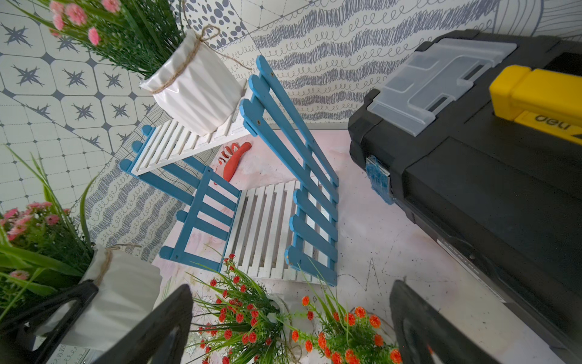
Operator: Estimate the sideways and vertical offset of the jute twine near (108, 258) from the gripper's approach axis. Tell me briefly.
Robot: Shift 202 millimetres to the left and 88 millimetres down.
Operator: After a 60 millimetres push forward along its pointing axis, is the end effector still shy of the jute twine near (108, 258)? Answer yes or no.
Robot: yes
